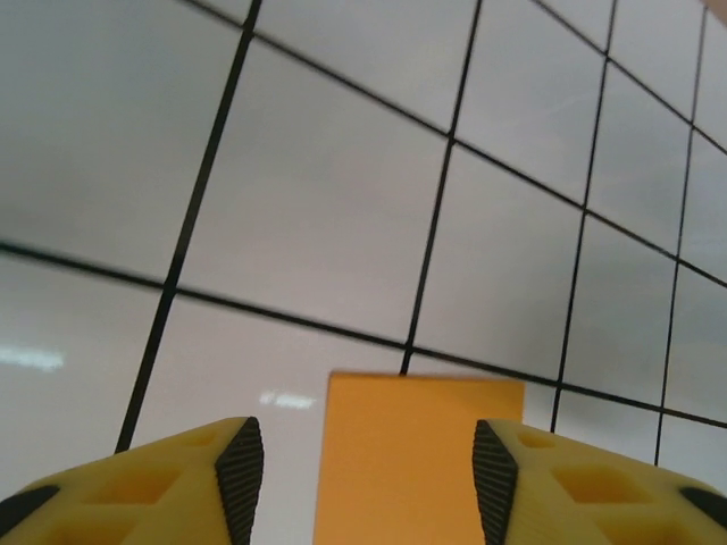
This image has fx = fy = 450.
(1) Give me the range from the camera to the paper at column 420, row 454.
Solution: About 196 mm.
(2) So how much further back is the surface at column 286, row 142 than the surface at column 64, row 324, then?
Solution: About 37 mm.
(3) is the surface at column 519, row 263 nearer to camera compared to the surface at column 230, row 31
Answer yes or no.
Solution: No.
(4) Depth check: is the surface at column 160, row 270 in front of the surface at column 187, row 464 from the camera's point of view? Answer yes or no.
Solution: No.
(5) How far back from the lens is the surface at column 142, row 210?
Solution: About 148 mm.
